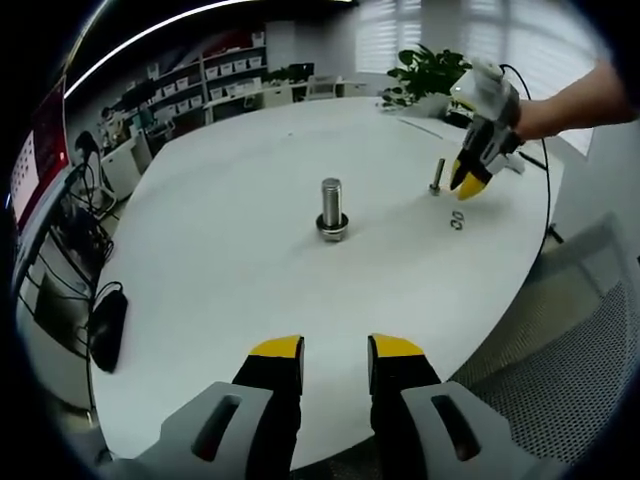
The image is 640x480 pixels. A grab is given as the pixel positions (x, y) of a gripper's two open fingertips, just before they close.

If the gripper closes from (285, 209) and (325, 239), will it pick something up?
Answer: No

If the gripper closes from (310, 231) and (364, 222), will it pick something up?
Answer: No

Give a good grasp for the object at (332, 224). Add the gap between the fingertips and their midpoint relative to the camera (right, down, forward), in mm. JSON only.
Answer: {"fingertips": [[307, 211], [356, 204]], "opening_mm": 53, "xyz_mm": [0, -37, 220]}

